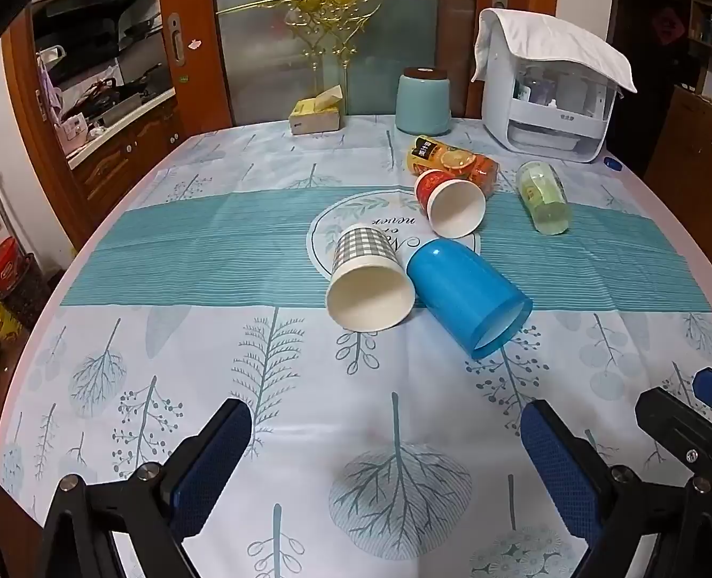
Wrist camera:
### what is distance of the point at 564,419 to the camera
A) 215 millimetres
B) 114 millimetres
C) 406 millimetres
A) 215 millimetres

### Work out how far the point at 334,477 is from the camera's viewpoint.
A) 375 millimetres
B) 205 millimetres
B) 205 millimetres

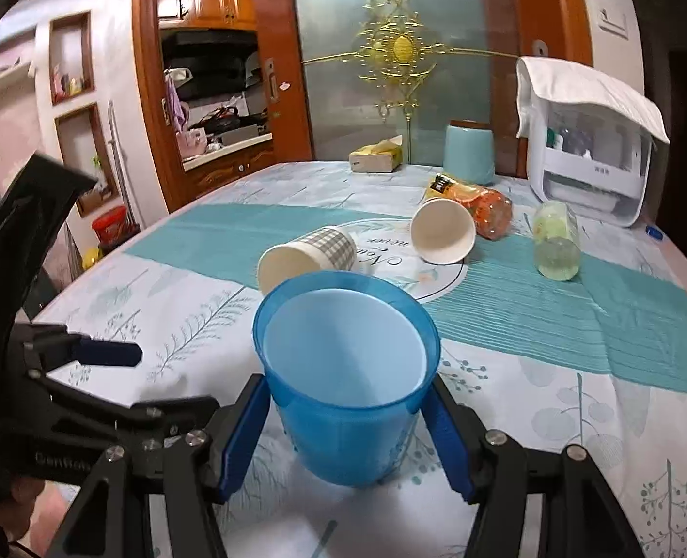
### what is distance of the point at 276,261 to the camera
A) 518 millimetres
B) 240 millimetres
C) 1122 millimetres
B) 240 millimetres

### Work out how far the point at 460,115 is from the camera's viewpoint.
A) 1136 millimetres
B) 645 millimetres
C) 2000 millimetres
B) 645 millimetres

